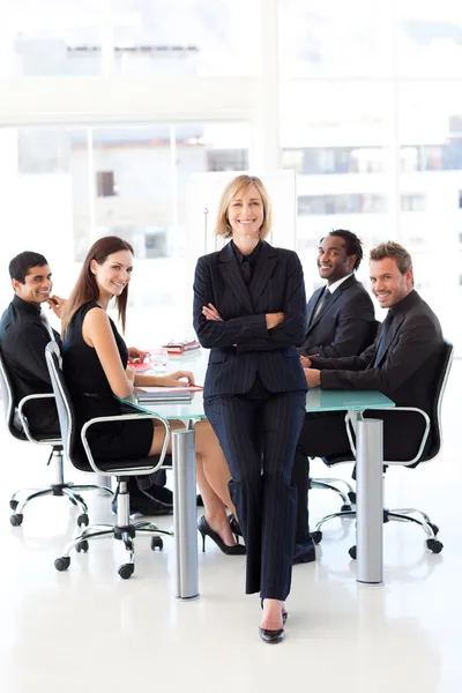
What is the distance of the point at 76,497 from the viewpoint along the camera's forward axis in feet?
18.1

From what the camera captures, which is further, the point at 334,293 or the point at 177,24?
the point at 177,24

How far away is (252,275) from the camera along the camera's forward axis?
4.10 meters

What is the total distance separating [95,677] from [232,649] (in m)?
0.50

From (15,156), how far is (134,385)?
17.9 ft

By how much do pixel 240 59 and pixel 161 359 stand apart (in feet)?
15.9

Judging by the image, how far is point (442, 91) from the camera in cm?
1020

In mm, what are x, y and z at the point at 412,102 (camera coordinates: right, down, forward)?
(1718, -2308, 10195)

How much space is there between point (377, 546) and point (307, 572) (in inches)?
15.2

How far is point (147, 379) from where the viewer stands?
16.2ft

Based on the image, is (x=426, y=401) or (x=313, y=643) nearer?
(x=313, y=643)

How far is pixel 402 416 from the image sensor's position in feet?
15.2

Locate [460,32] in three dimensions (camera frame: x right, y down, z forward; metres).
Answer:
(2.17, -2.97, 10.22)

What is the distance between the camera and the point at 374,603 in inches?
165

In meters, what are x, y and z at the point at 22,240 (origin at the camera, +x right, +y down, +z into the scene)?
(-1.91, -0.97, 9.90)

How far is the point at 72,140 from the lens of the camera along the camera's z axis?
9852 millimetres

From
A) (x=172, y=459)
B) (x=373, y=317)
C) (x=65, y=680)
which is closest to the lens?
(x=65, y=680)

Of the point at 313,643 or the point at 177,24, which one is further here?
the point at 177,24

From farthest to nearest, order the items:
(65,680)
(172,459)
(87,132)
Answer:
(87,132) → (172,459) → (65,680)

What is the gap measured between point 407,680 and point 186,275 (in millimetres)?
5770

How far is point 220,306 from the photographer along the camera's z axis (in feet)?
13.5

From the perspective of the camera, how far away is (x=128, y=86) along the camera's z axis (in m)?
9.66

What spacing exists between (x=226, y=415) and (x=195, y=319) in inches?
16.3
